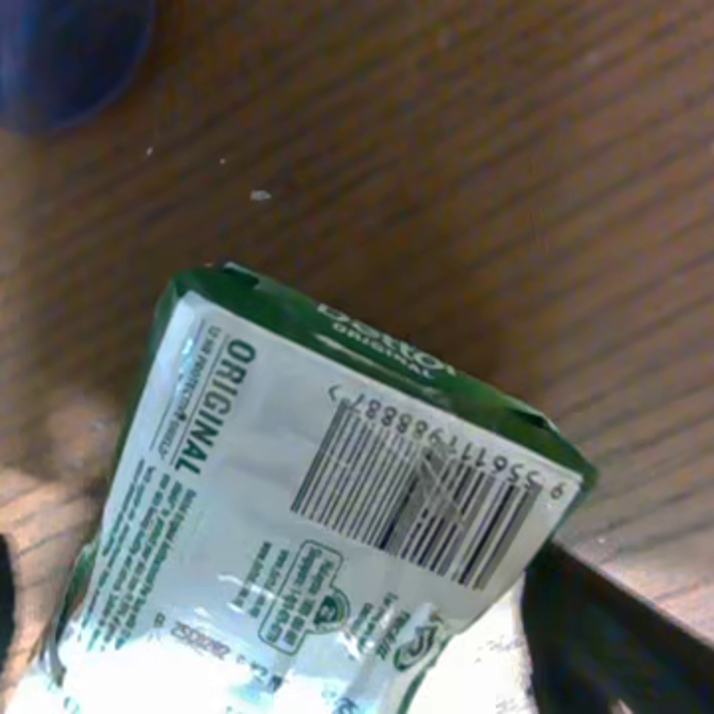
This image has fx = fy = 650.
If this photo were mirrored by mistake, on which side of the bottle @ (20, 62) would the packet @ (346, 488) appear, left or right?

left

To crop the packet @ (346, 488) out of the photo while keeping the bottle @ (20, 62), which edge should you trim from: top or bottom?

bottom

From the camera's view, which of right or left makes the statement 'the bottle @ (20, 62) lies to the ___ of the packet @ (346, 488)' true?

left

